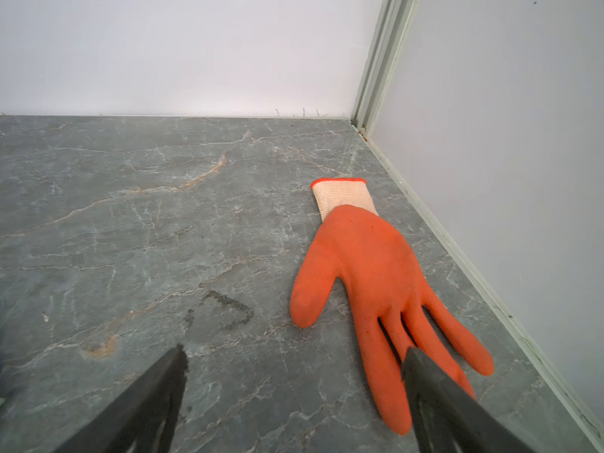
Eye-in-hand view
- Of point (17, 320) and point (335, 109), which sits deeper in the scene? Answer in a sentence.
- Point (335, 109) is more distant.
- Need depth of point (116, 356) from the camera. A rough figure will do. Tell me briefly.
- Maybe 16 cm.
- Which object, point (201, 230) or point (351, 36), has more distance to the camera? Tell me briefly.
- Probably point (351, 36).
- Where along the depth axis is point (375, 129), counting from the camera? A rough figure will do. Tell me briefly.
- 48 cm.
